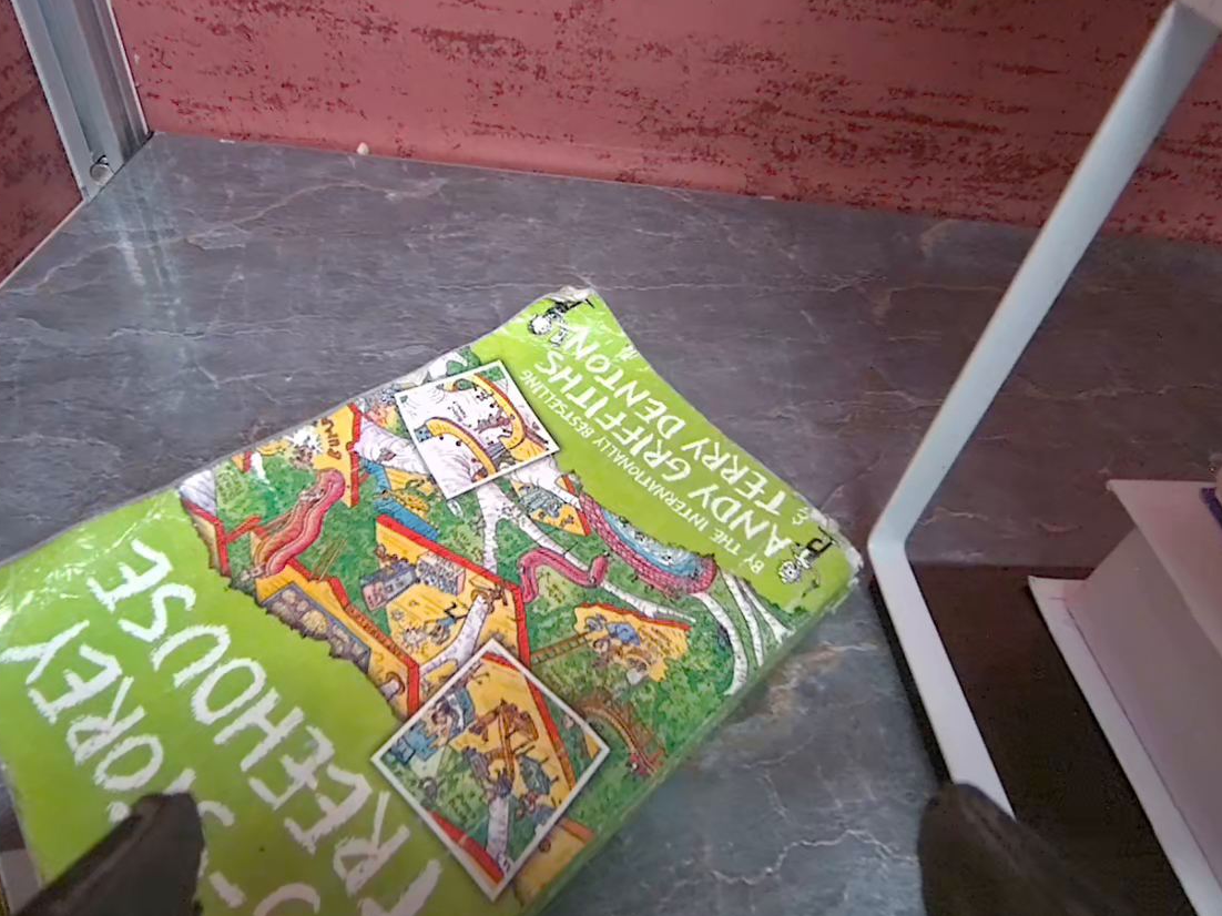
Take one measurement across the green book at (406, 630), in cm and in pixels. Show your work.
True size ≈ 13.0 cm
Opposite edges: (301, 424), (544, 901)
Size in the image = √((544 − 301)² + (901 − 424)²) = 535 px
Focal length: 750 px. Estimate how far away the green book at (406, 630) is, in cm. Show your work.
Distance = focal length × true size ÷ size in the image = 750 × 13.0 ÷ 535 = 18.2 cm
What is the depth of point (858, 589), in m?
0.24
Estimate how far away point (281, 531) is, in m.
0.20
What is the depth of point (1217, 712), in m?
0.18
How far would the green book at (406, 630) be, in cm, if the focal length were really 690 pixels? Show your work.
Distance = focal length × true size ÷ size in the image = 690 × 13.0 ÷ 535 = 16.8 cm
